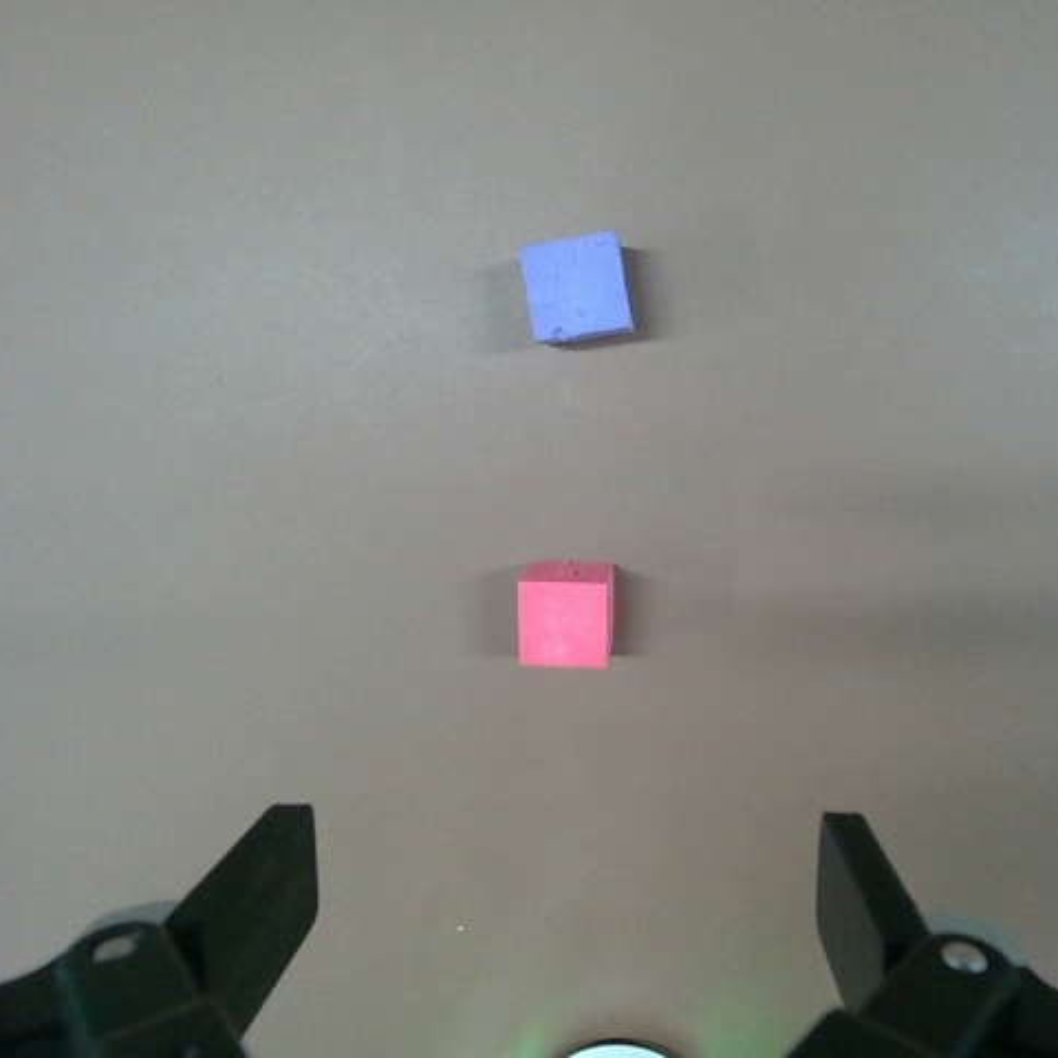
I want to know how far the pinkish-red block is from the camera.
About 571 millimetres.

What is the depth value of the purple cube at <578, 296>?
It's 536 millimetres away.

Jaw opening for the purple cube at <578, 296>?
I'd say 62 millimetres.

is the pinkish-red block thinner than 40 millimetres across
Reply YES or NO.
NO.

How far is the pinkish-red block at <563, 596> located from the purple cube at <578, 296>?
Around 194 millimetres, point to point.

